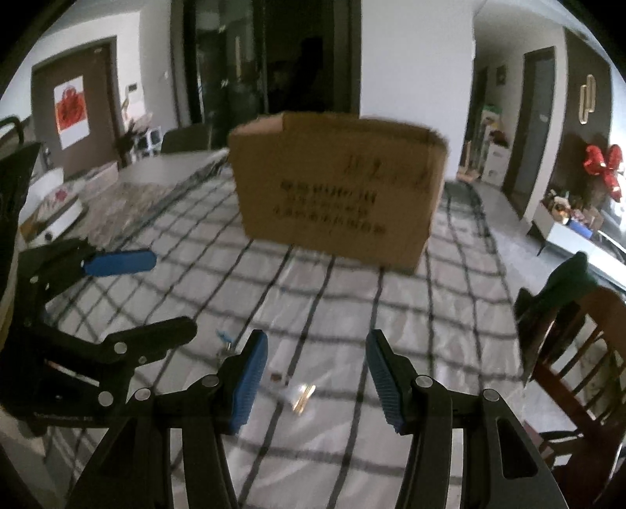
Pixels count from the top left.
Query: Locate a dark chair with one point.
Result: column 184, row 137
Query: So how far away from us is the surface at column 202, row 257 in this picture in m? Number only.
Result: 0.299
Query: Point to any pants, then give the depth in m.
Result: pants not found
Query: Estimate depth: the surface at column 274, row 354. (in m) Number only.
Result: 0.200
